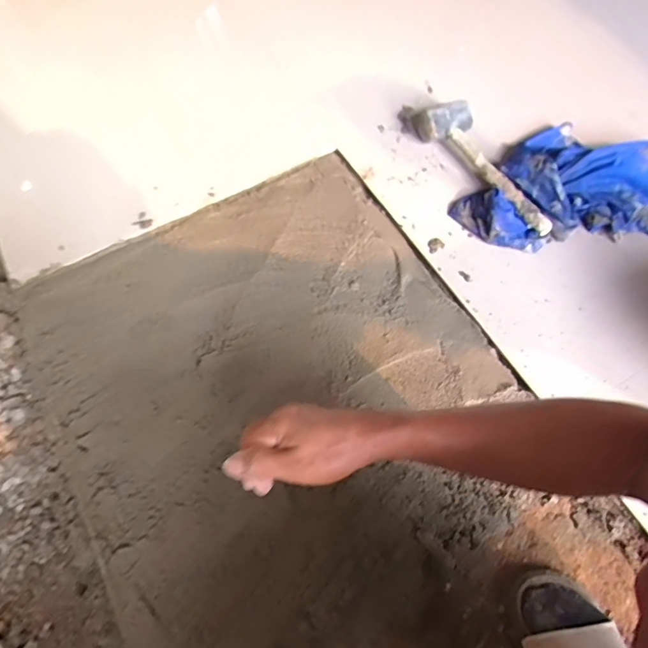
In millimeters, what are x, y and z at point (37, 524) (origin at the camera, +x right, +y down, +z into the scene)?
(-371, 260, 579)

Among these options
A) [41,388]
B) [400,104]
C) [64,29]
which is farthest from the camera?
[64,29]

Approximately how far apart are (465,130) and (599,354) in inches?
17.10

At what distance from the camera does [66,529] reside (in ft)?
1.868

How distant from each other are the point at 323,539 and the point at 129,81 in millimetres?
956

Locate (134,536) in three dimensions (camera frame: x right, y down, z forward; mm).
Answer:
(-236, 265, 558)

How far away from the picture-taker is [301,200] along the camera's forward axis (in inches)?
30.76

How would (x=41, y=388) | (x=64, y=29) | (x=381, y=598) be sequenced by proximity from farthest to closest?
(x=64, y=29)
(x=41, y=388)
(x=381, y=598)

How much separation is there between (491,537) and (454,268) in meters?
0.385

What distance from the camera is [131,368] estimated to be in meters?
0.648

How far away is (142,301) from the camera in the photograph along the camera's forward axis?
68.9 cm

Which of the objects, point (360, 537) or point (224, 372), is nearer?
point (360, 537)

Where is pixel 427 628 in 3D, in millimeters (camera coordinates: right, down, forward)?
(120, 352, 516)

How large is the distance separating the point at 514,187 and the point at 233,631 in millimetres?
739

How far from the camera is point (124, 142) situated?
0.851m

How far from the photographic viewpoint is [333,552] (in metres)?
0.549

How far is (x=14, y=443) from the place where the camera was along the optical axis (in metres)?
0.622

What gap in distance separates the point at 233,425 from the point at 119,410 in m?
0.163

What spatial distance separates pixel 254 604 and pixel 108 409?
12.62 inches

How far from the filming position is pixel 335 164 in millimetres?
813

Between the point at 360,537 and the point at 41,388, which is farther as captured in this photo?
the point at 41,388

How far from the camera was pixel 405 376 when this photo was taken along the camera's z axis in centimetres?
64.4

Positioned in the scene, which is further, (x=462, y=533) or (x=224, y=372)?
(x=224, y=372)
